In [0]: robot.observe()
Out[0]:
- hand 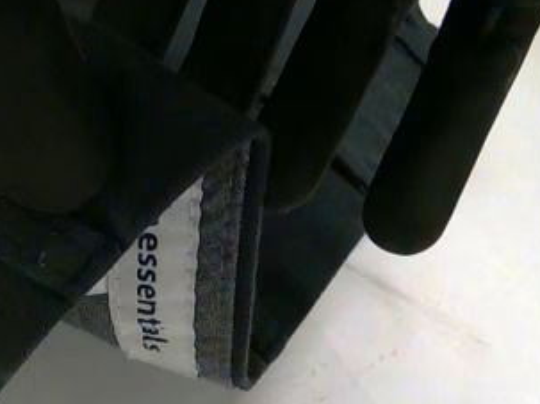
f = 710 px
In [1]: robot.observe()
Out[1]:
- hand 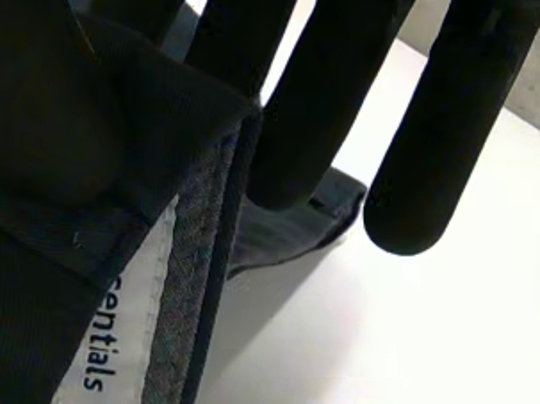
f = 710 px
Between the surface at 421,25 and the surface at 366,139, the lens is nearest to the surface at 366,139.
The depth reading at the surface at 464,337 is 304 mm.
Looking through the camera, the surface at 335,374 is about 247 mm away.
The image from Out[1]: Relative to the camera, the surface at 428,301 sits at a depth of 312 mm.
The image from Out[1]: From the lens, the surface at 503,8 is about 118 mm away.
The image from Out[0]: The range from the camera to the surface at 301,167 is 136 mm.
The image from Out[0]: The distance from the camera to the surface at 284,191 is 136 mm.
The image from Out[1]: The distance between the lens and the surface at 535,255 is 402 mm.
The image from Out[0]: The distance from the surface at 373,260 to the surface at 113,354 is 121 mm.
